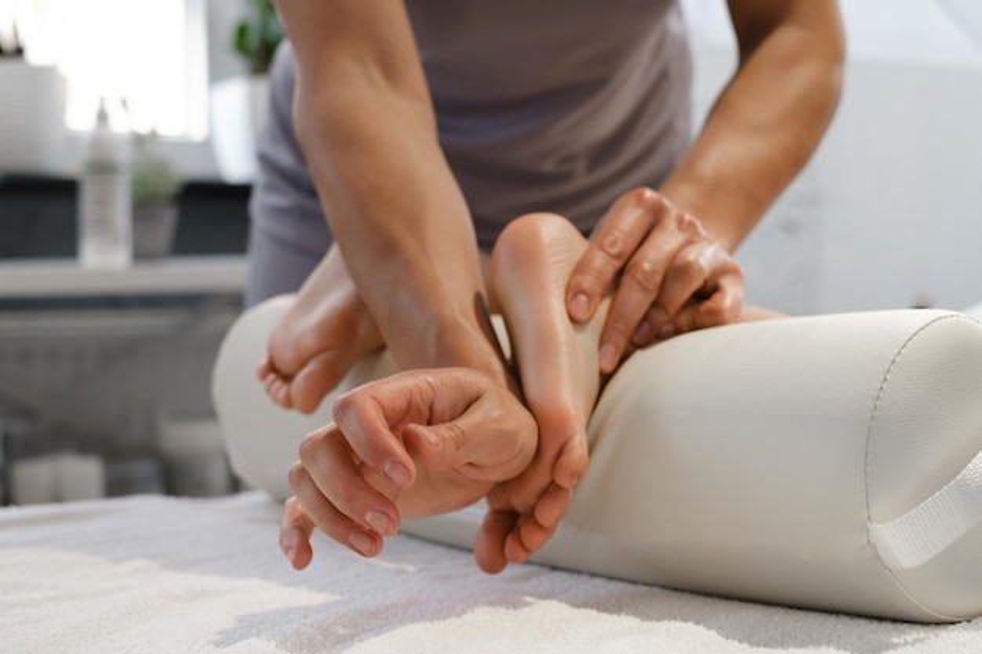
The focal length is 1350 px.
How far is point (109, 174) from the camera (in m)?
2.480
